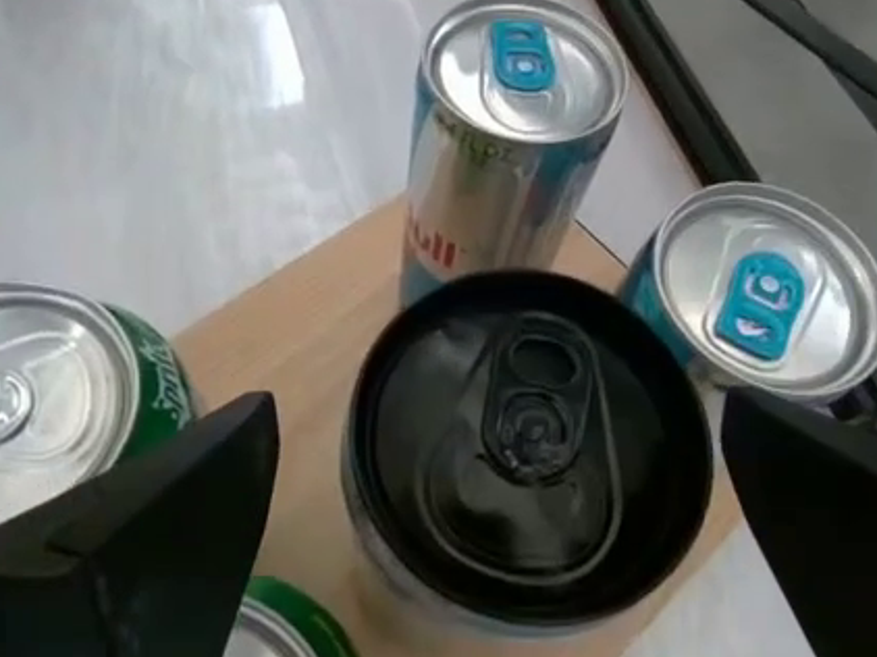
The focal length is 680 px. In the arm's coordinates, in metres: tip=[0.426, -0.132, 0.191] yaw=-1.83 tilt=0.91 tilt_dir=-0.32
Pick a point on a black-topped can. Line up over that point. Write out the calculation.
Black-topped can: pixel (528, 445)
Where the gripper would land: (503, 432)
Gap right in the picture ~ 0.004 m
Gap up in the picture ~ -0.003 m
Picture right, in the arm's axes = (cos(yaw), sin(yaw)) = (cos(-1.83), sin(-1.83)) = (-0.256, -0.967)
Picture up, in the arm's axes = (-sin(yaw), cos(yaw)) = (0.967, -0.256)
Move = gap right * picture right + gap up * picture up = 0.004 * (-0.256, -0.967) + (-0.003) * (0.967, -0.256) = (-0.004, -0.003) m
New position = tip + move = (0.426, -0.132) + (-0.004, -0.003) = (0.422, -0.135) m
Distance to move = sqrt((-0.004)**2 + (-0.003)**2) = 0.005 m
Already lined up (within 0.02 m)? 0.005 < 0.02, so yes
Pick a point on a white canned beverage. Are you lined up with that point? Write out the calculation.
White canned beverage: pixel (755, 285)
Where the gripper would land: (503, 432)
Gap right in the picture ~ 0.061 m
Gap up in the picture ~ 0.042 m
Picture right, in the arm's axes = (cos(yaw), sin(yaw)) = (cos(-1.83), sin(-1.83)) = (-0.256, -0.967)
Picture up, in the arm's axes = (-sin(yaw), cos(yaw)) = (0.967, -0.256)
Move = gap right * picture right + gap up * picture up = 0.061 * (-0.256, -0.967) + 0.042 * (0.967, -0.256) = (0.025, -0.070) m
New position = tip + move = (0.426, -0.132) + (0.025, -0.070) = (0.451, -0.202) m
Distance to move = sqrt(0.025**2 + (-0.070)**2) = 0.074 m
Lined up (within 0.02 m)? 0.074 >= 0.02, so no
